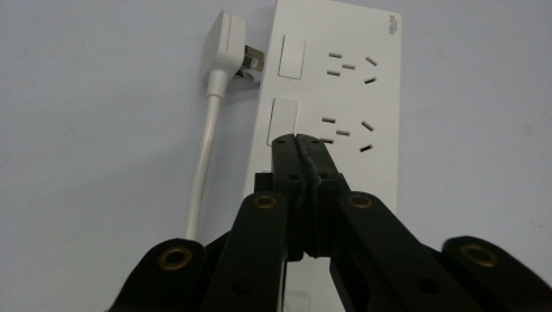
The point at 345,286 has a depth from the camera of 7.2 cm.
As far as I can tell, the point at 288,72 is 17.1 cm from the camera.
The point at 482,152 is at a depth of 19.6 cm.
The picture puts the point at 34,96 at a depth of 17.8 cm.
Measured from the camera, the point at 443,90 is 20.6 cm away.
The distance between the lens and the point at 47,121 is 17.5 cm.
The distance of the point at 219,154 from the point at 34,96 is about 12.4 cm.
